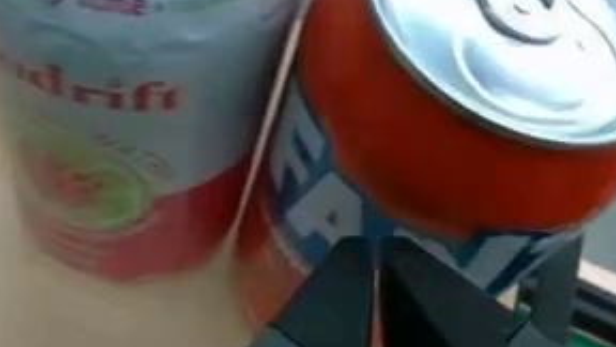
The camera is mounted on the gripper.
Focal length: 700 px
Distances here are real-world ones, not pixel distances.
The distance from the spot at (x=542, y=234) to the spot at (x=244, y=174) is 0.08 meters.
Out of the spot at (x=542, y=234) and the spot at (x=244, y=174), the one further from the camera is the spot at (x=244, y=174).
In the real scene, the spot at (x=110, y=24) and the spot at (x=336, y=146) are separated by 0.04 meters, point to point.
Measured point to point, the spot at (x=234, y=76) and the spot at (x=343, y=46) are 0.02 meters apart.
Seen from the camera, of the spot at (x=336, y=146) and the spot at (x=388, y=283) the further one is the spot at (x=336, y=146).
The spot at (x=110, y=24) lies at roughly 0.10 meters from the camera.
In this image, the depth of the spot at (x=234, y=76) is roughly 0.12 meters.
